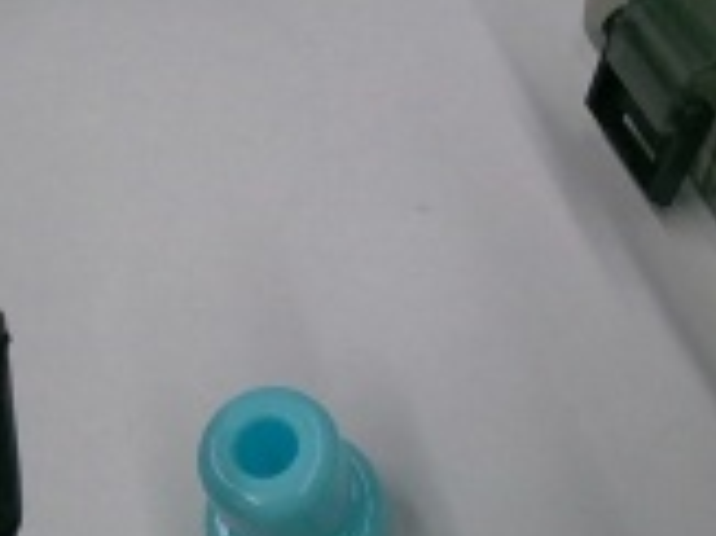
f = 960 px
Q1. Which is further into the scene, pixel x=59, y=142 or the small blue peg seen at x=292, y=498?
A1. pixel x=59, y=142

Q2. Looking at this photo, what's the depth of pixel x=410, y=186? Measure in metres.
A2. 0.184

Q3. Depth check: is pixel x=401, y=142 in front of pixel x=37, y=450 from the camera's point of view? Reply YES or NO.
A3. NO

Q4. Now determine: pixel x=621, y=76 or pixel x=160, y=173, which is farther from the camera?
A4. pixel x=160, y=173

